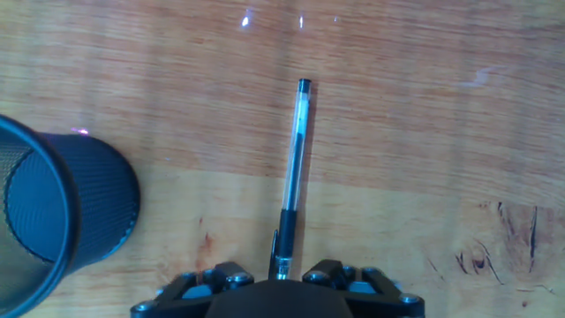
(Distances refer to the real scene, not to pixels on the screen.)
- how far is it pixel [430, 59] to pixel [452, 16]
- Roughly 3.1 cm.
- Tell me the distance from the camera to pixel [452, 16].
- Roughly 25.4 cm.
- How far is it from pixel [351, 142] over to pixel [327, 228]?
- About 5.5 cm apart.
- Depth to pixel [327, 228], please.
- Close to 24.8 cm.
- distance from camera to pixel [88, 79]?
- Roughly 24.5 cm from the viewpoint.
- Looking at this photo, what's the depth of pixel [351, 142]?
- Depth: 24.9 cm.
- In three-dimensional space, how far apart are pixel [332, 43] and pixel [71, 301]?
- It comes to 22.5 cm.
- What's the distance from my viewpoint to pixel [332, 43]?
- Maybe 25.1 cm.
